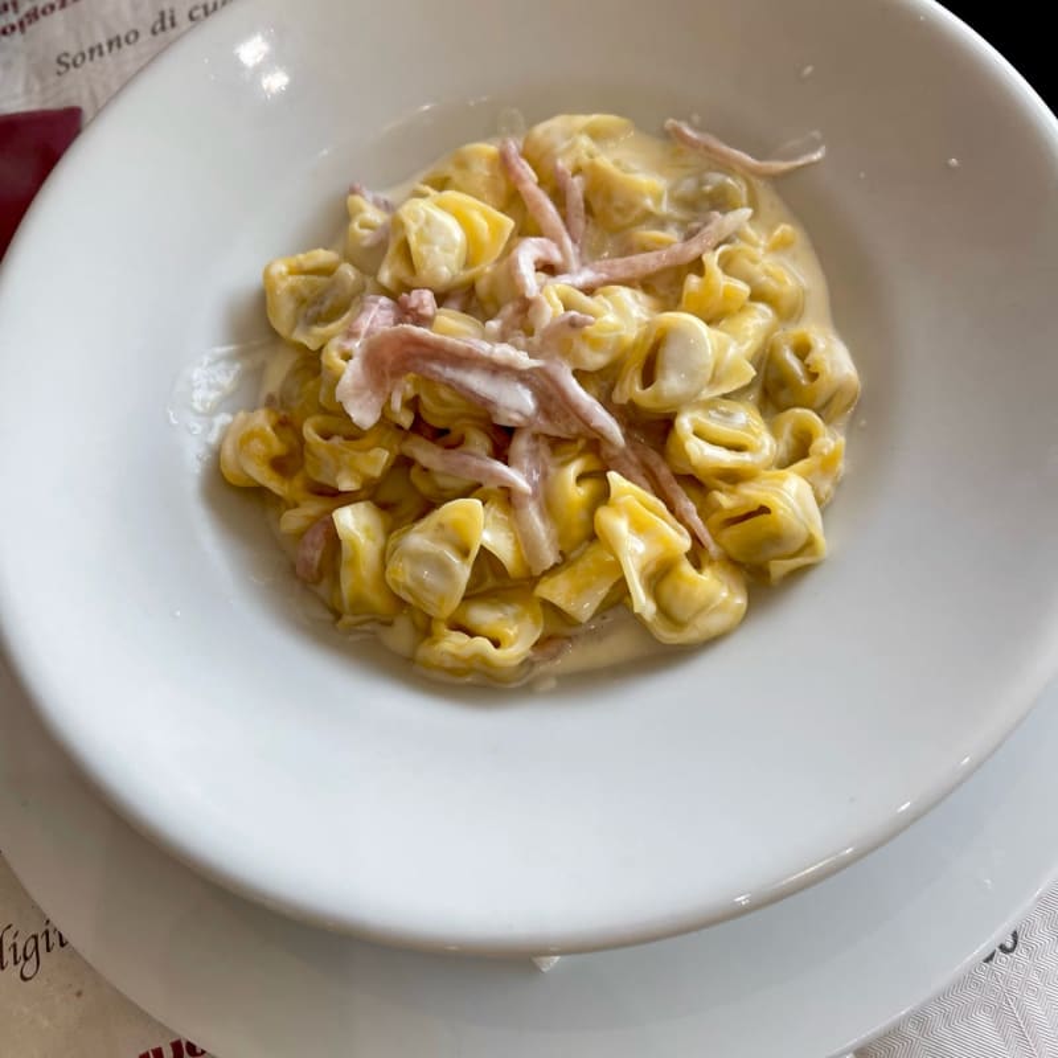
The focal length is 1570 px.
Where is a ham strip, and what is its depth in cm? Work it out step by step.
Position in the image: (476, 382)
Edges: (349, 361), (614, 419)
Size in pixels = √((614 - 349)² + (419 - 361)²) = 271 px
Actual size ≈ 6.8 cm
Depth = focal length · actual size / size in pixels = 1570 · 6.8 / 271 = 39.4 cm
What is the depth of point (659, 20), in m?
0.432
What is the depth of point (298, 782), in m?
0.350
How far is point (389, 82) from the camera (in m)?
0.440
